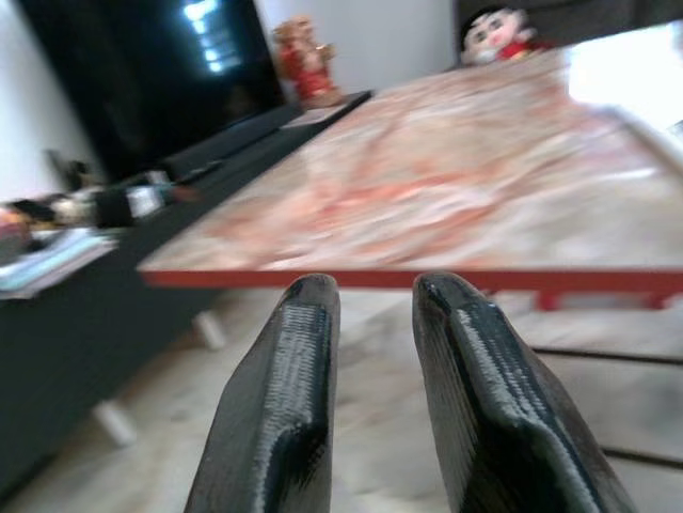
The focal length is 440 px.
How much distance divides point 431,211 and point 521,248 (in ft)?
0.330

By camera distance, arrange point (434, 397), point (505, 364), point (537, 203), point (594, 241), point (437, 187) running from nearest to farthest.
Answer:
point (505, 364)
point (434, 397)
point (594, 241)
point (537, 203)
point (437, 187)

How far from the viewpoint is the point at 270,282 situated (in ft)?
1.178

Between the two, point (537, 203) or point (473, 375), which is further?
point (537, 203)

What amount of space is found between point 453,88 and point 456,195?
53.2cm

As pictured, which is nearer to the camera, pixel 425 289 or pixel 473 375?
pixel 473 375

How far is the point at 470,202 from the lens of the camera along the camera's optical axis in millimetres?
366

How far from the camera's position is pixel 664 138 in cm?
34.1

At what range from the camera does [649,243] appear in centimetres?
25.5

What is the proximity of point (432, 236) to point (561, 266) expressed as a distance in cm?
10.0

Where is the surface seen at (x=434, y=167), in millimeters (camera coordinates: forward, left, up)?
(466, -98, 93)

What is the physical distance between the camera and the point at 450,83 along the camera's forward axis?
86.5cm

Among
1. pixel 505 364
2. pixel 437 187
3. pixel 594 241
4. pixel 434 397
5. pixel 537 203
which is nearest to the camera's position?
pixel 505 364

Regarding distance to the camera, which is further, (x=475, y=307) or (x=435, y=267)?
(x=435, y=267)

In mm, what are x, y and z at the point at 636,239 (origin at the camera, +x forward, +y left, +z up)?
(260, -177, 9)

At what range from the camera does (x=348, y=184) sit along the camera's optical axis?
19.52 inches

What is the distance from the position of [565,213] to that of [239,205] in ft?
1.218

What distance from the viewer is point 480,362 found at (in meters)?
0.063

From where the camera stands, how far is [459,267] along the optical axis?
0.287m

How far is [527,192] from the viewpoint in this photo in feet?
1.159

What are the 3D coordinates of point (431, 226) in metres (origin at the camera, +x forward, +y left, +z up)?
(0.348, -0.070, 0.023)

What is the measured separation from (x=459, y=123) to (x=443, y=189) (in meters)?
0.230

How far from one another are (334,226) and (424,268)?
0.126 meters
